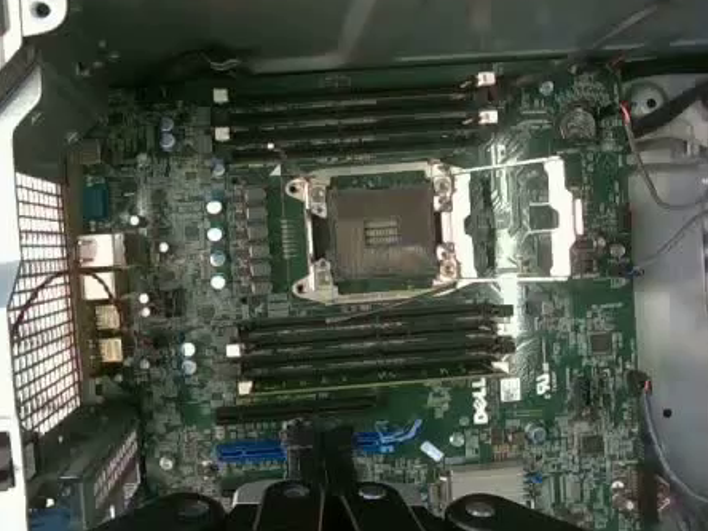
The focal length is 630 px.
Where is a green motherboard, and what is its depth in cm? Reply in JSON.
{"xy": [385, 252], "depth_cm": 35.0}
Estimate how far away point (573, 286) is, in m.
0.356
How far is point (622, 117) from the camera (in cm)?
34.6
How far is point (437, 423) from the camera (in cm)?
35.6
